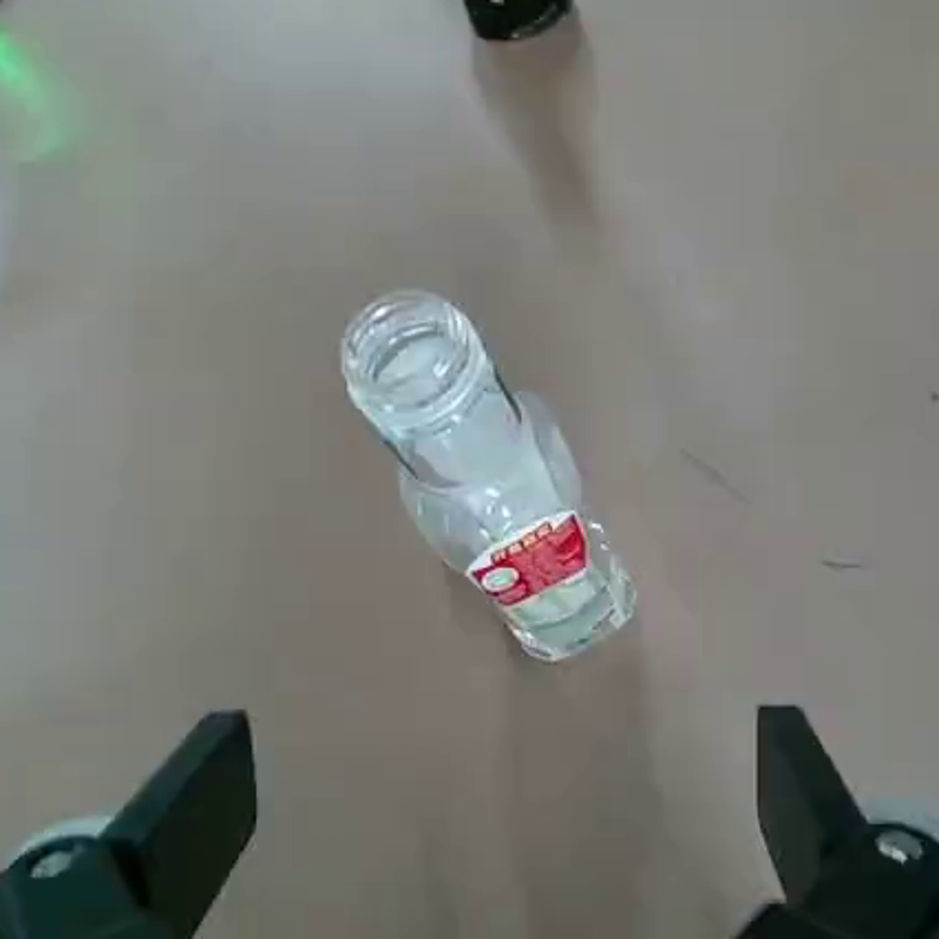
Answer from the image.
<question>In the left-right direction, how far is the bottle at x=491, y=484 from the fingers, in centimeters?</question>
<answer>left: 1.4</answer>
